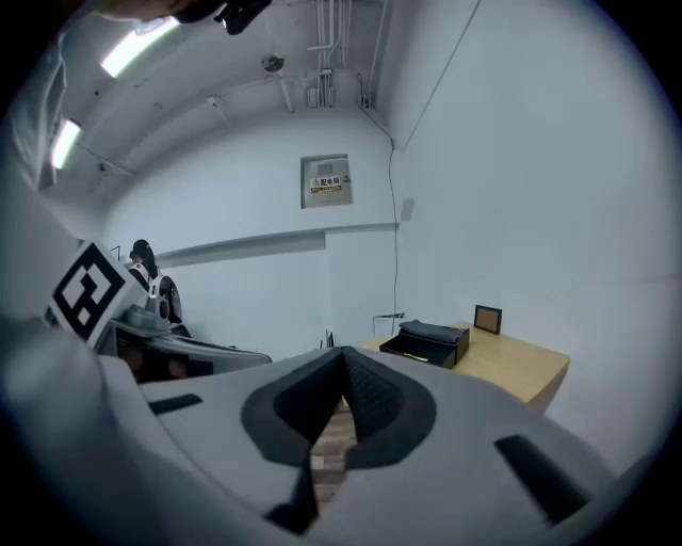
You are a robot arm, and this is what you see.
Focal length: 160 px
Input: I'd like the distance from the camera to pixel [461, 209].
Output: About 0.71 m
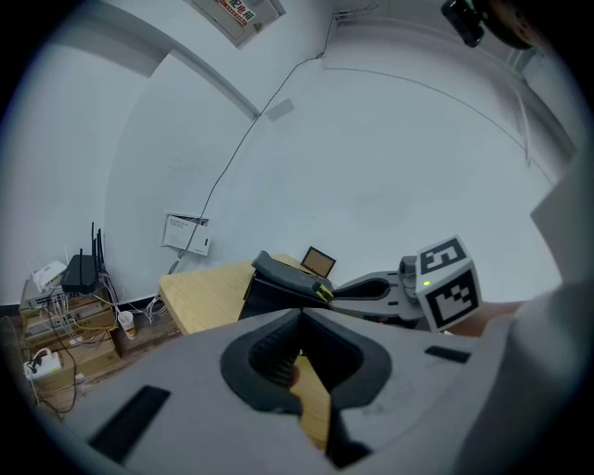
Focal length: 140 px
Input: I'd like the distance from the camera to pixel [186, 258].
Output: About 0.80 m
